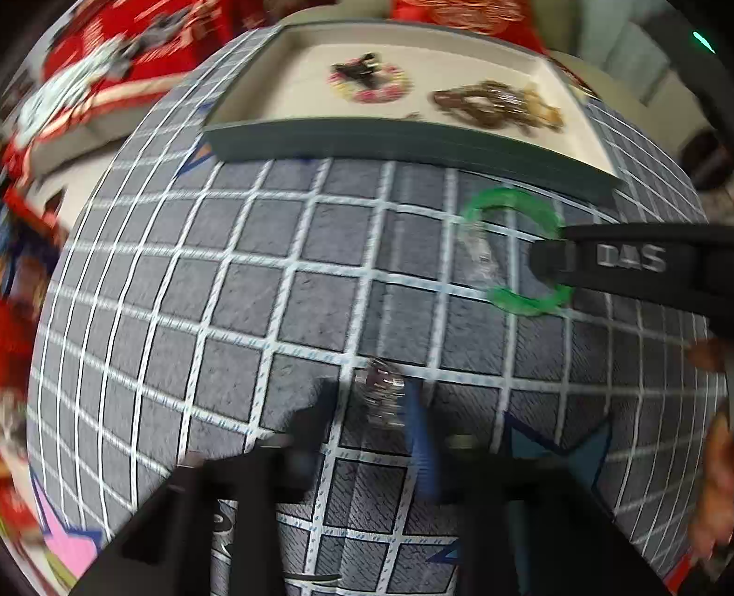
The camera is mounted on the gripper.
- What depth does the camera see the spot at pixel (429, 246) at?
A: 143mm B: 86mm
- A
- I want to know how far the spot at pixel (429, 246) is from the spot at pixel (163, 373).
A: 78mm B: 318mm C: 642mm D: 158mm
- D
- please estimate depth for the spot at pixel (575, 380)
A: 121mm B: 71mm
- A
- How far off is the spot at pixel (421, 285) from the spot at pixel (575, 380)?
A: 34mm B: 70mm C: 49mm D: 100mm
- D
